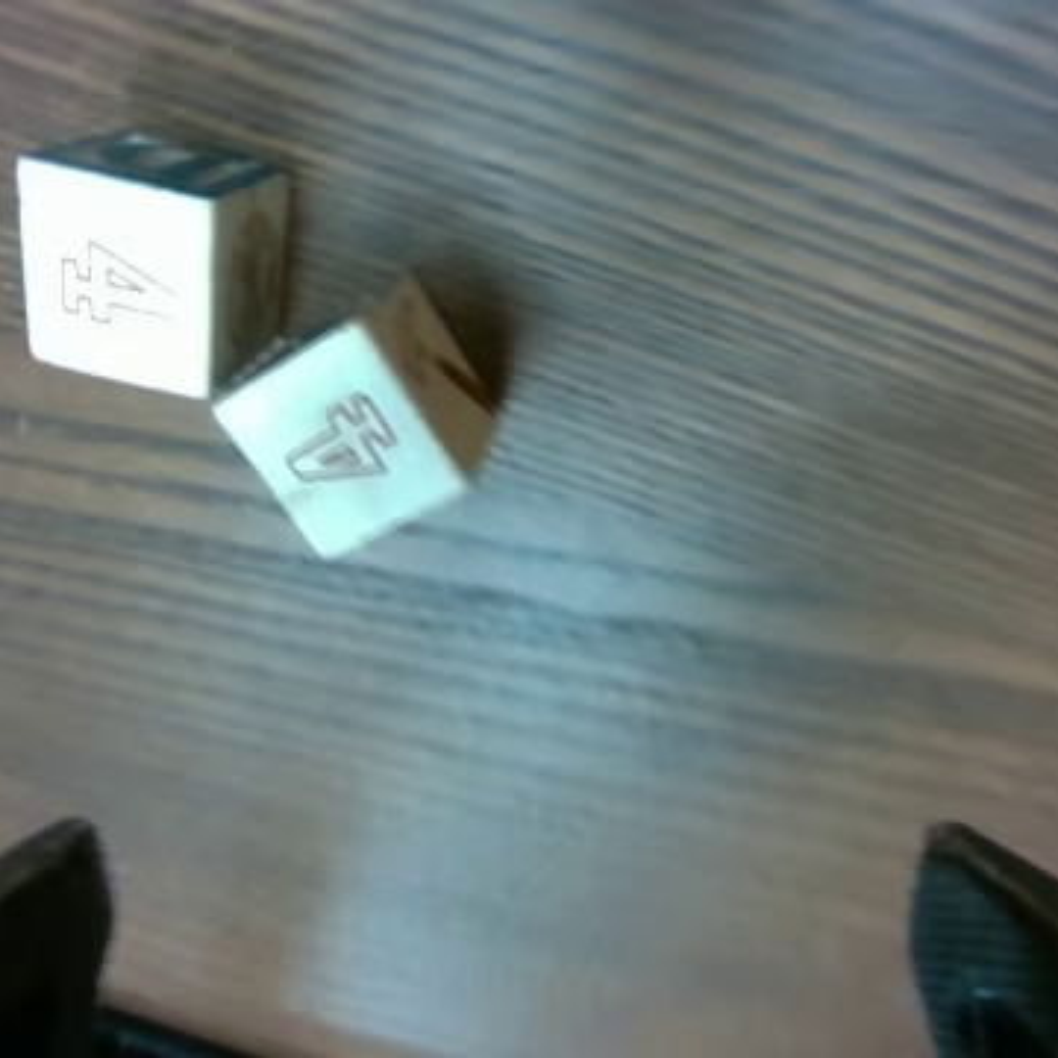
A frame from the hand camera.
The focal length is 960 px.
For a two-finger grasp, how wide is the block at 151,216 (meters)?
It's about 0.038 m across.
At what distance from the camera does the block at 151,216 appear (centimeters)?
The camera is 13.1 cm from the block at 151,216.
